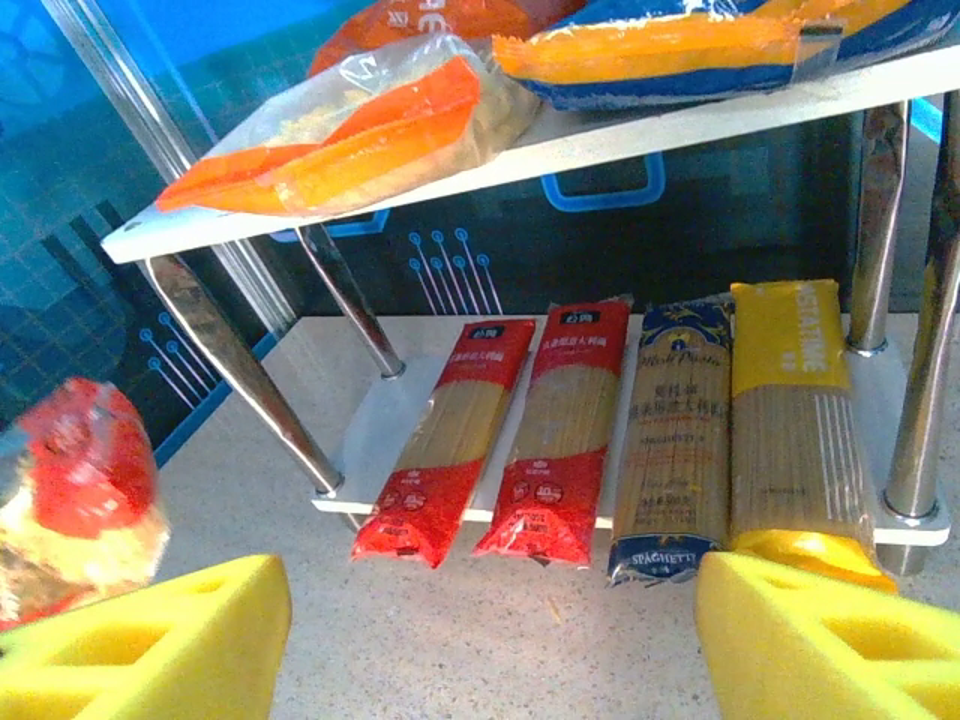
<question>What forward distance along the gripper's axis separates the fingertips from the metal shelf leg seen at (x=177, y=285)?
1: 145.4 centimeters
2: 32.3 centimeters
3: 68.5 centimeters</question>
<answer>2</answer>
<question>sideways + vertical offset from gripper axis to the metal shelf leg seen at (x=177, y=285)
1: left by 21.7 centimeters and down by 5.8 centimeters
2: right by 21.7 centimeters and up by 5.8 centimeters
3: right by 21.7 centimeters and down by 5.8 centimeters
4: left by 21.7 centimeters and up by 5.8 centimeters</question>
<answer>1</answer>
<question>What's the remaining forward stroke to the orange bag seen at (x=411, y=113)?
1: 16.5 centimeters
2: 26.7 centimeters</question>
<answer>1</answer>
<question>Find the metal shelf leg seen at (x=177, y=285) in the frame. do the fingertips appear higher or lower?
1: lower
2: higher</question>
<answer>1</answer>
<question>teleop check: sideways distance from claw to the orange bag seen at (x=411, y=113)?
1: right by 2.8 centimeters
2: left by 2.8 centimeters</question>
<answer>2</answer>
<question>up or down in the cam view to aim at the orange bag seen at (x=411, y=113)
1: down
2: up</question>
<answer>2</answer>
